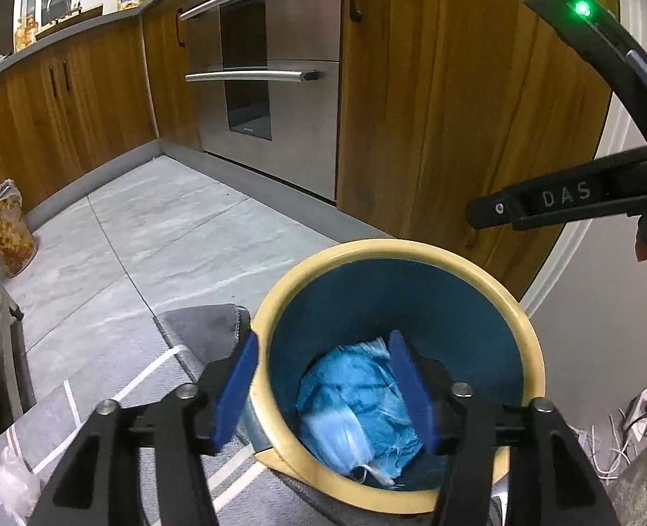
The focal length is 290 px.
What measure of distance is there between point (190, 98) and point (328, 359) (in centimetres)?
94.6

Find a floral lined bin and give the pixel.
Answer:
(3, 230)

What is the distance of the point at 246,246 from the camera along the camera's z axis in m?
0.710

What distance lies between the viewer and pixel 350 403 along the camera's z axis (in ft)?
1.034

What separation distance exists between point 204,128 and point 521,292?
1001 millimetres

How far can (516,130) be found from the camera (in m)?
0.307

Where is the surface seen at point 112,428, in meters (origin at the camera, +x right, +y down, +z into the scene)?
(-0.058, 0.045, 0.053)

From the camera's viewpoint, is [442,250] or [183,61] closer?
[442,250]

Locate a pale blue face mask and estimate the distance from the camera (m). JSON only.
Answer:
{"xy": [340, 440], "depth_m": 0.285}

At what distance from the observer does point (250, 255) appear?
27.05 inches

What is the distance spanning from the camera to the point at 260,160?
0.738m

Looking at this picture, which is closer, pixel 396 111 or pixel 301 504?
pixel 301 504

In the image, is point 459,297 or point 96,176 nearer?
point 459,297

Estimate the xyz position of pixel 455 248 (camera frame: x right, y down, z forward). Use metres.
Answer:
(0.242, -0.028, 0.490)

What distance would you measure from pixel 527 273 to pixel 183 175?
117.7 centimetres

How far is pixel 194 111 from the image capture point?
0.821m

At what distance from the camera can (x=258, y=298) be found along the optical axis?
1.936 ft

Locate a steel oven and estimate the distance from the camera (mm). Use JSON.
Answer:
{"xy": [269, 75], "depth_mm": 485}

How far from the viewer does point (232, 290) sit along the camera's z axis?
60.3 centimetres

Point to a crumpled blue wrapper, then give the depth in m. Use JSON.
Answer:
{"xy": [354, 389], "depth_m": 0.322}

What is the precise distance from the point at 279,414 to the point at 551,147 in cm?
44.9
